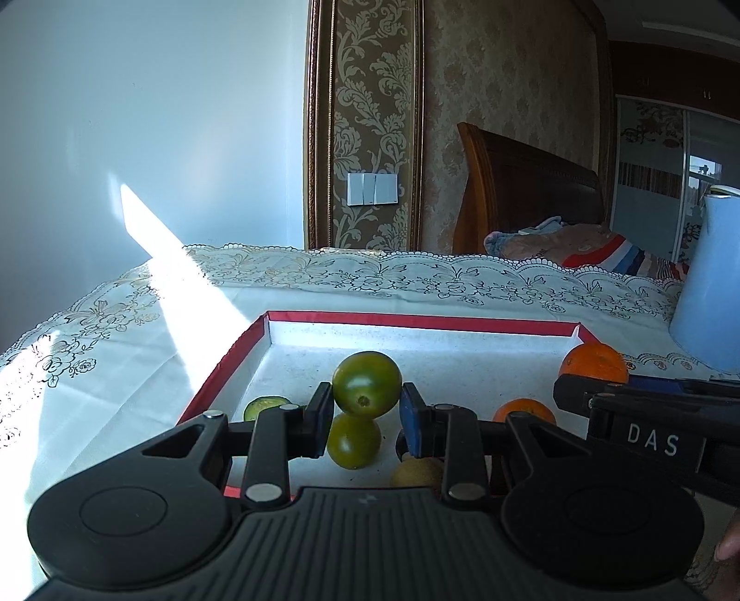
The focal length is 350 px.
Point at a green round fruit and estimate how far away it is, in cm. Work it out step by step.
Pixel: (366, 383)
Endpoints: (359, 415), (374, 351)
Size in pixels = √((374 - 359)² + (415 - 351)²) = 66 px
True size ≈ 3.0 cm
Depth = focal length · true size / size in pixels = 350 · 3.0 / 66 = 15.9 cm
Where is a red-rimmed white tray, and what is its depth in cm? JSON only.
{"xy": [479, 364], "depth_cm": 29.7}
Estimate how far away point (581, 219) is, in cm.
183.9
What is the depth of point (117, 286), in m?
0.447
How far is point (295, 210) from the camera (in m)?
0.840
